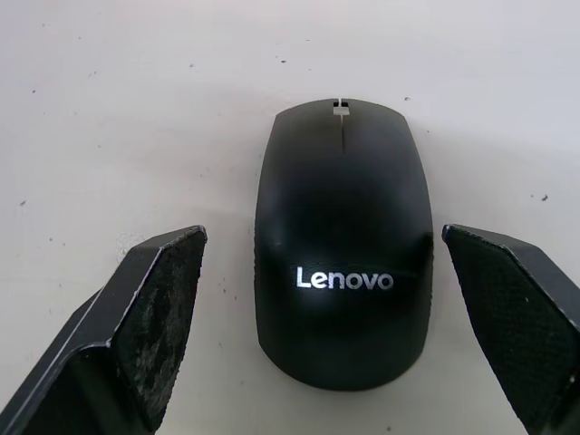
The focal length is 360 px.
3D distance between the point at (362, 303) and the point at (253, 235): 5 centimetres
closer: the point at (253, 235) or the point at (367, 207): the point at (367, 207)
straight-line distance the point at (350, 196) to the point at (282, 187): 2 centimetres
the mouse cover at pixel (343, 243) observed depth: 10 centimetres
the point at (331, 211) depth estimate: 10 centimetres
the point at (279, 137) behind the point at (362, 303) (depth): 3 centimetres
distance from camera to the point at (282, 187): 11 centimetres
